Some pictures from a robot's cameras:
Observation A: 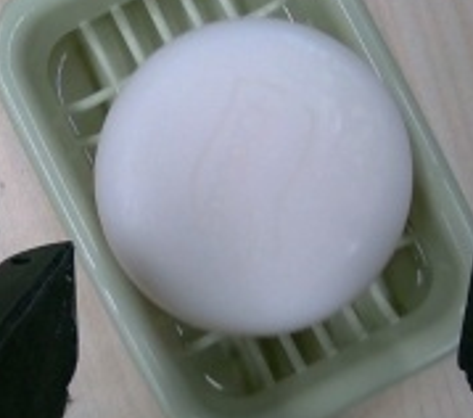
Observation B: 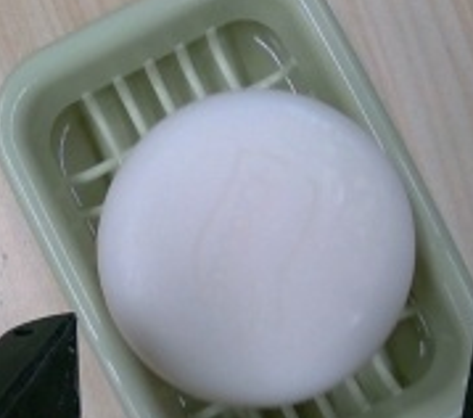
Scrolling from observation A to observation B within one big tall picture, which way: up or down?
Up.
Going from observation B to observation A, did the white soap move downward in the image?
No.
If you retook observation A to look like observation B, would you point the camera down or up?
Up.
